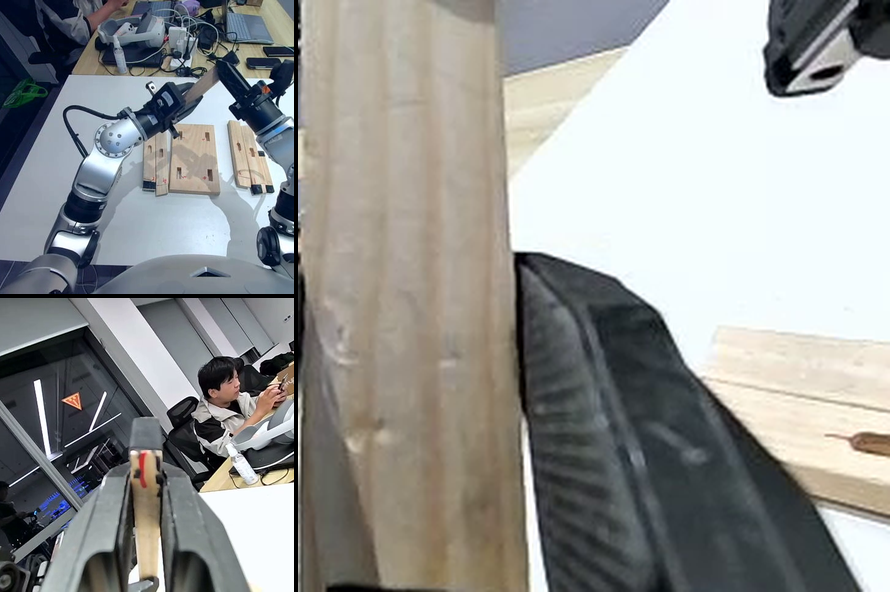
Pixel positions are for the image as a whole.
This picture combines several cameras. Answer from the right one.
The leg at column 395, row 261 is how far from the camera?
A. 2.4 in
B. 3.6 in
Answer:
B
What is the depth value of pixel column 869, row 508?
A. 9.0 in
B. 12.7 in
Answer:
B
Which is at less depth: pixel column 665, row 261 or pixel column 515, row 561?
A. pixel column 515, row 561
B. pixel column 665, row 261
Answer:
A
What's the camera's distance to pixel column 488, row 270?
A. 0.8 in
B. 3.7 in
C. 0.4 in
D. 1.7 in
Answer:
B
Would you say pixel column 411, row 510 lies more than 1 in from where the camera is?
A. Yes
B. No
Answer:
A
